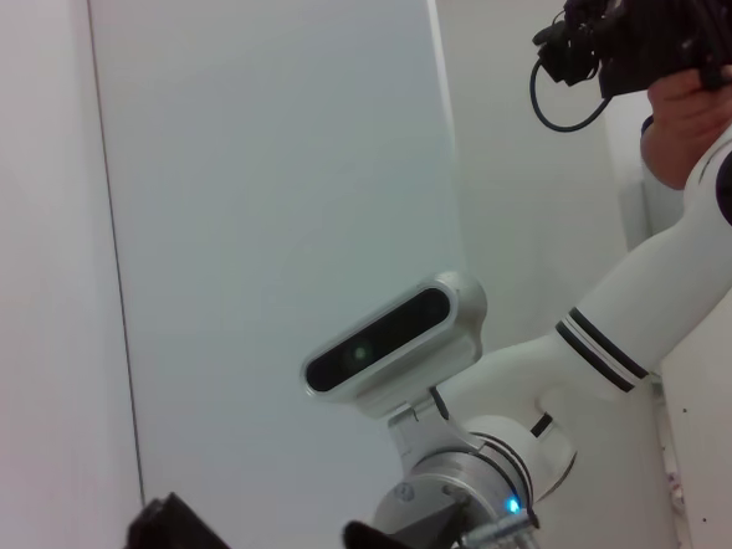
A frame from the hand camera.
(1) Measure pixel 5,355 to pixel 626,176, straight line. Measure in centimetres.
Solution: Roughly 182.8cm
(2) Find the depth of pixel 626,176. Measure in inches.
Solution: Roughly 83.5in
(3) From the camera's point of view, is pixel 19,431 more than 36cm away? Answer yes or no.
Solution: Yes
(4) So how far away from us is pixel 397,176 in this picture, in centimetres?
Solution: Roughly 82.0cm
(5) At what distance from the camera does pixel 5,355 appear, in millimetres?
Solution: Roughly 646mm
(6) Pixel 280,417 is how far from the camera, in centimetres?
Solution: Roughly 82.0cm
